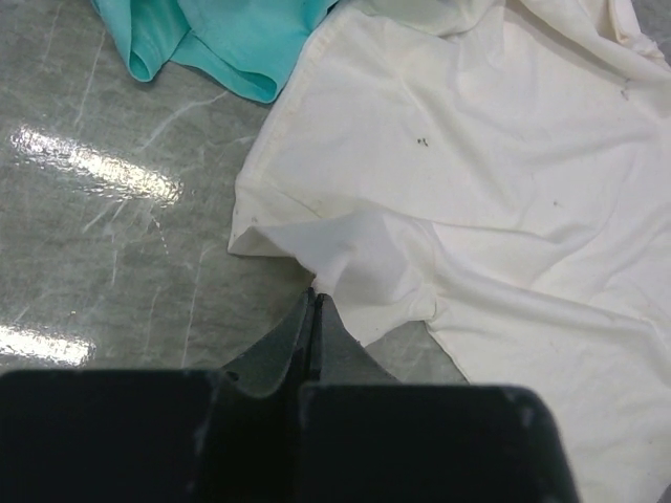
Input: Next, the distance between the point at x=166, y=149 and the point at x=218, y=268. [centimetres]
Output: 7.9 centimetres
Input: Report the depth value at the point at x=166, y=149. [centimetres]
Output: 24.5 centimetres
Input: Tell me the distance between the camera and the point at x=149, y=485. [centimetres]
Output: 2.9 centimetres
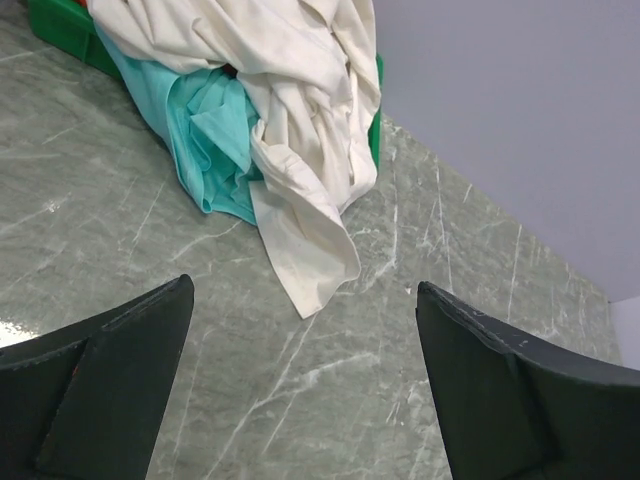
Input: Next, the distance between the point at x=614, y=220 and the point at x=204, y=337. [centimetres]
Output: 75.5 centimetres
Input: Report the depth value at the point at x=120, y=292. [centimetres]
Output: 30.7 centimetres
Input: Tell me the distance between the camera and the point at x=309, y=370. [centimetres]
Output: 37.6 centimetres
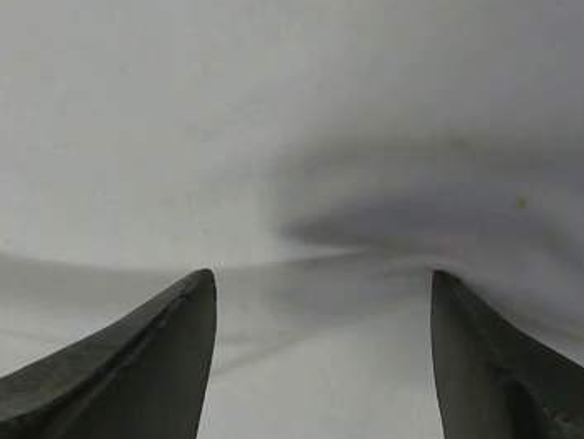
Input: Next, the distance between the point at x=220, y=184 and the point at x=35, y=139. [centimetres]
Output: 6.2 centimetres
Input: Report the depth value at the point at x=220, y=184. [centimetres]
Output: 16.3 centimetres
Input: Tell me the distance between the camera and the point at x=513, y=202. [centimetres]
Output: 12.8 centimetres
